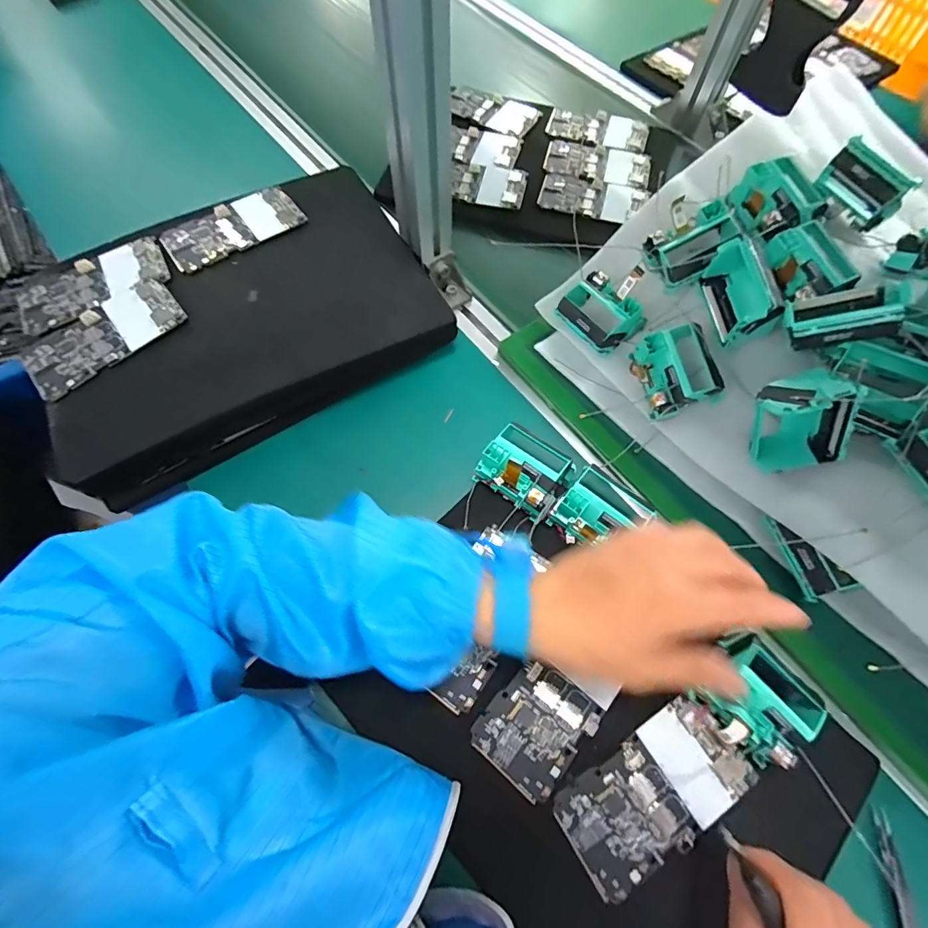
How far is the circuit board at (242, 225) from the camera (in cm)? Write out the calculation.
Opposite edges: (169, 255), (293, 200)
Real size ≈ 13.5 cm
Size in pixels = √((293 − 169)² + (255 − 200)²) = 136 px
Focal length ≈ 460 px
Distance = focal length × real size ÷ size in pixels = 460 × 13.5 ÷ 136 = 45.7 cm
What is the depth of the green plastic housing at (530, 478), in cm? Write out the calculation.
Opposite edges: (487, 444), (562, 493)
Real size ≈ 7.4 cm
Size in pixels = √((562 − 487)² + (493 − 444)²) = 90 px
Distance = focal length × real size ÷ size in pixels = 460 × 7.4 ÷ 90 = 37.8 cm
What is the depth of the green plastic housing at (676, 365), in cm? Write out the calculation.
Opposite edges: (657, 330), (690, 404)
Real size ≈ 7.0 cm
Size in pixels = √((690 − 657)² + (404 − 330)²) = 81 px
Distance = focal length × real size ÷ size in pixels = 460 × 7.0 ÷ 81 = 39.8 cm
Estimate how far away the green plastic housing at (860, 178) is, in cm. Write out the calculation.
Opposite edges: (830, 160), (895, 213)
Real size ≈ 7.5 cm
Size in pixels = √((895 − 830)² + (213 − 160)²) = 84 px
Distance = focal length × real size ÷ size in pixels = 460 × 7.5 ÷ 84 = 41.1 cm
